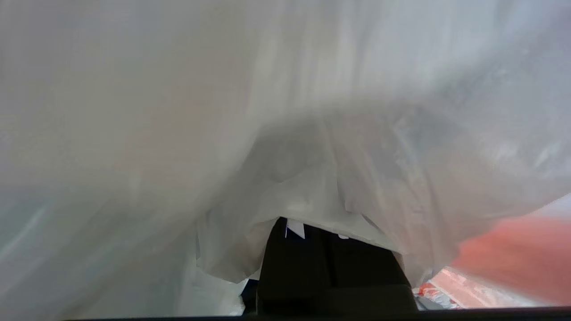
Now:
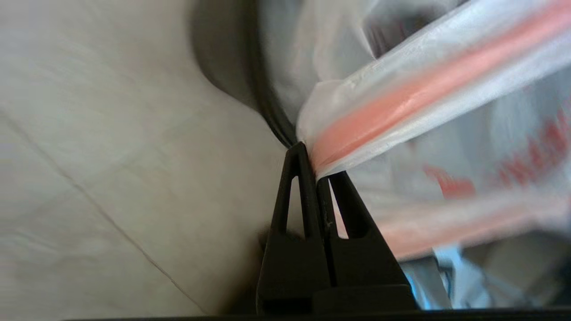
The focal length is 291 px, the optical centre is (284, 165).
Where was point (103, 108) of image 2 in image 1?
out of view
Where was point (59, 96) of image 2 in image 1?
out of view
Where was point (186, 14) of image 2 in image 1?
out of view
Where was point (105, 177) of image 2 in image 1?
out of view
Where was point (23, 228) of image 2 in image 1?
out of view
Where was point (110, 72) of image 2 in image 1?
out of view
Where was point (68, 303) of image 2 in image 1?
out of view
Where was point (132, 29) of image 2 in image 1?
out of view
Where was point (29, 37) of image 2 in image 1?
out of view
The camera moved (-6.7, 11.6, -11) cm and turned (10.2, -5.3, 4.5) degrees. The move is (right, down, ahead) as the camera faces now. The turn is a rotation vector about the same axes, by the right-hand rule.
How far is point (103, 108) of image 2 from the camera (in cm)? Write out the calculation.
Same point in image 1: out of view, so can't triangulate
Depth ≈ 39.0 cm
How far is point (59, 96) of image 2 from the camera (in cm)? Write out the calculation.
Same point in image 1: out of view, so can't triangulate
Depth ≈ 36.2 cm
